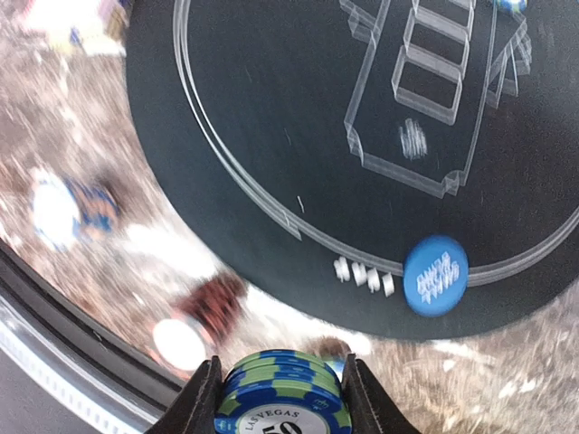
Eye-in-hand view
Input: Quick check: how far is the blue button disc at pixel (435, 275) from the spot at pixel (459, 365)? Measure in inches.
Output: 3.3 in
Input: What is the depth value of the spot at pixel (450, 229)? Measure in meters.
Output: 0.184 m
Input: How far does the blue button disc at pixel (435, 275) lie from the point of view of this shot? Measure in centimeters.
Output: 18.2 cm
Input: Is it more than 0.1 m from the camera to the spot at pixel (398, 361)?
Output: Yep
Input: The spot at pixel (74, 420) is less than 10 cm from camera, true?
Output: Nope
